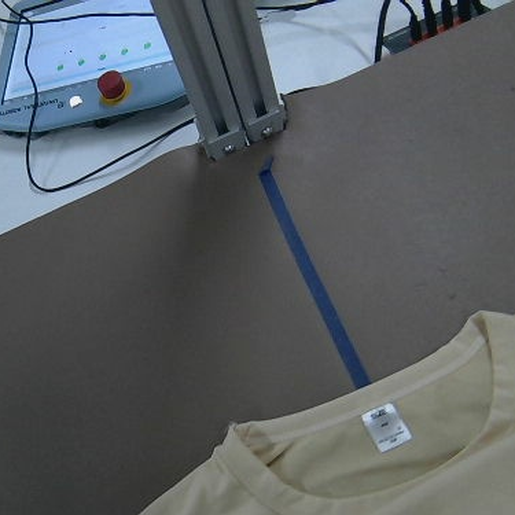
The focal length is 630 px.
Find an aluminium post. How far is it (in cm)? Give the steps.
Location: (223, 69)
Edges: (183, 80), (265, 51)
Apparent span = sqrt((265 - 183)^2 + (80 - 51)^2) = 87 px
True span ≈ 6.0 cm
Depth = focal length * true span / apparent span = 630 * 6.0 / 87 = 43.4 cm
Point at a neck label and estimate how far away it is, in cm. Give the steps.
Location: (386, 426)
Edges: (375, 408), (397, 446)
Apparent span = sqrt((397 - 375)^2 + (446 - 408)^2) = 44 px
True span ≈ 2.6 cm
Depth = focal length * true span / apparent span = 630 * 2.6 / 44 = 37.2 cm
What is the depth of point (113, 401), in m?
0.458
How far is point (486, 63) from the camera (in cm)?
47.3
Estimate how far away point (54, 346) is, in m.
0.495
